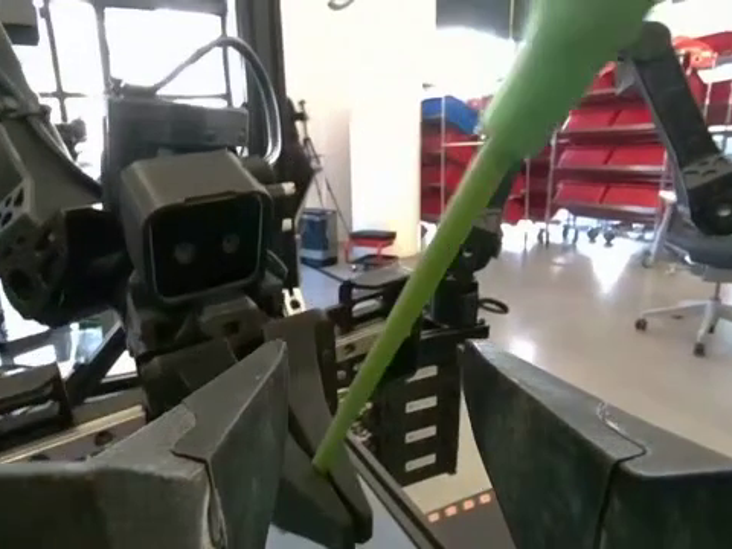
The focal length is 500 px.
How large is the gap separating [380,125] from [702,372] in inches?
120.43

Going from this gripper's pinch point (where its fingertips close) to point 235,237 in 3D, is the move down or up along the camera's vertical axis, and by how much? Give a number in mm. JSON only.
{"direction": "up", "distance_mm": 35}

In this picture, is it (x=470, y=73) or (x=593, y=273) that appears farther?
(x=470, y=73)

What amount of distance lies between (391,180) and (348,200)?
1.381 feet

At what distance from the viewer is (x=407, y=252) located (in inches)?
182.25

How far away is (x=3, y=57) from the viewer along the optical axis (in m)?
0.282

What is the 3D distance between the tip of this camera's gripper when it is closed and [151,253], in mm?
105

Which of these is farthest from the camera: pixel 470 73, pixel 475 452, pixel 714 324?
pixel 470 73

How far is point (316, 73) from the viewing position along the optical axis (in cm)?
420.0

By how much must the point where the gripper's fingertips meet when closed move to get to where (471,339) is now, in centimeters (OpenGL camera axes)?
(13.3, -6.3, -53.6)

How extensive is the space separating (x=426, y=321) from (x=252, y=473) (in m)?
0.593

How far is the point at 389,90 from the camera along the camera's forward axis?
4.428 m

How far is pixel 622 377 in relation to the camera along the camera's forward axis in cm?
236.2

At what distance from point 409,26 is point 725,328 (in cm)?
334.3

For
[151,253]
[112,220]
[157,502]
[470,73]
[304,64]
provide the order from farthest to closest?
[470,73] → [304,64] → [112,220] → [151,253] → [157,502]

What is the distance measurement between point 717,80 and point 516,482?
16.654 ft

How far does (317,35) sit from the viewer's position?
413.6 cm

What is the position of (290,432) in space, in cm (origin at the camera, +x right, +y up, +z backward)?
(-2.5, -5.1, -15.7)

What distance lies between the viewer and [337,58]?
4241 millimetres

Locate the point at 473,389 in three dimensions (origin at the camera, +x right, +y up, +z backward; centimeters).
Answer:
(2.1, -2.3, -10.0)

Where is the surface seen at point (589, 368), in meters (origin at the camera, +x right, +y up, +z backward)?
(1.072, -0.454, -2.458)

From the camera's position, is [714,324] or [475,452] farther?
[714,324]

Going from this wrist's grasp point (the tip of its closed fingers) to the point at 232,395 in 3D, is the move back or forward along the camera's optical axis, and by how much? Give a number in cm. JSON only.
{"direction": "back", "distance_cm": 3.4}

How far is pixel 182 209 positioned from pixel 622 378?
2.554m

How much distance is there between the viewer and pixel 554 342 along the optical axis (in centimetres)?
278.8

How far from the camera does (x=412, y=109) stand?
14.825ft

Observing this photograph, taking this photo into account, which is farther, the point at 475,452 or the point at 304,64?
the point at 304,64
